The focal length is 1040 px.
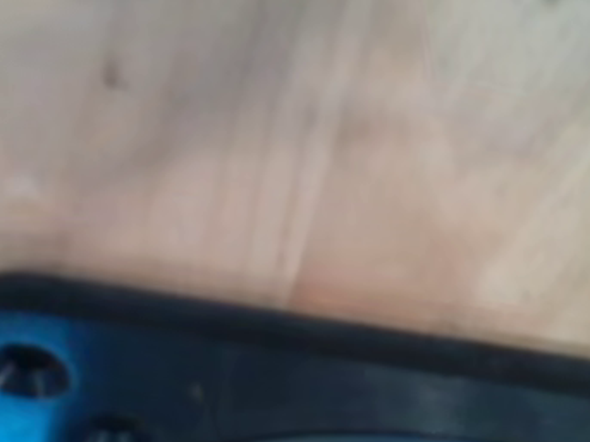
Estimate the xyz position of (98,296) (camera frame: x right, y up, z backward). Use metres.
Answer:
(-0.025, -0.010, -0.131)

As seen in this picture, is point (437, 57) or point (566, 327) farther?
point (566, 327)

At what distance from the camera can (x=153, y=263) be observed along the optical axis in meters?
0.13

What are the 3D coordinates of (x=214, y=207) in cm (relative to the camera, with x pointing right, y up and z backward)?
(-0.9, 0.2, -12.2)

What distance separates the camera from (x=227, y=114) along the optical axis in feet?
0.37

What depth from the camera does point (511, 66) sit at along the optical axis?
0.11 meters

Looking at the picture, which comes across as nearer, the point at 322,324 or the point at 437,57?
the point at 437,57

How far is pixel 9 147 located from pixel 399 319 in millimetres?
53

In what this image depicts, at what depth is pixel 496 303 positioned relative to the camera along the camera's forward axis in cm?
13.3

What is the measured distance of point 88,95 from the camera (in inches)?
4.39

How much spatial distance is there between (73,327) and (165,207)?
2.1 cm

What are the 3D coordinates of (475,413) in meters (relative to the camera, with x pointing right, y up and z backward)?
(0.023, -0.025, -0.138)

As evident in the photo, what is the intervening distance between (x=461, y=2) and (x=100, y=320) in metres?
0.06

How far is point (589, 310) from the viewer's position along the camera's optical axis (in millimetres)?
133

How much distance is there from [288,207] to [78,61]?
0.03 m

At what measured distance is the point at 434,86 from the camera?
0.11 meters

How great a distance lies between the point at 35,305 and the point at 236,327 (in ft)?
0.08

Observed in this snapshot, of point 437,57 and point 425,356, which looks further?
point 425,356

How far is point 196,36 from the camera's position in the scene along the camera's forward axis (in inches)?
4.19

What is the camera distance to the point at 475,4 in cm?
10.4
